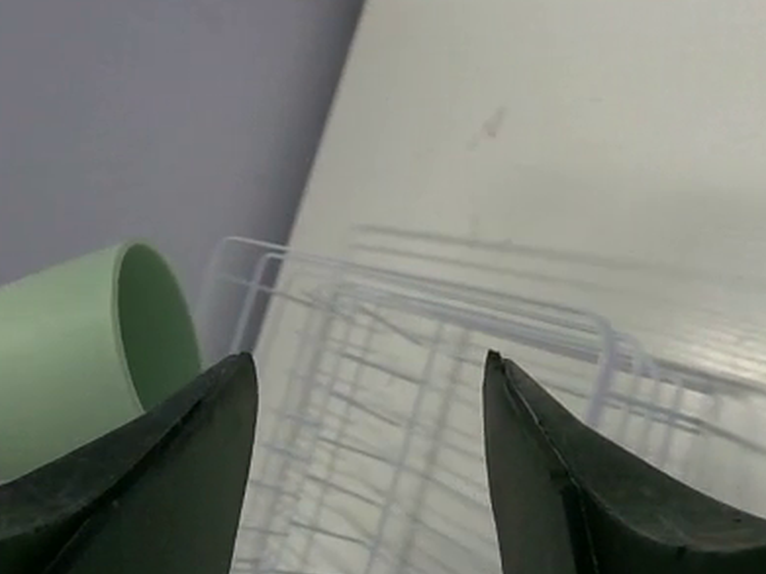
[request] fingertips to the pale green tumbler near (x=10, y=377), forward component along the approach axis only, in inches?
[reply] The pale green tumbler near (x=10, y=377) is 2.2 inches ahead.
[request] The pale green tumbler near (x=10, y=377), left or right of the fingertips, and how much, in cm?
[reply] Close to 12.3 centimetres left.
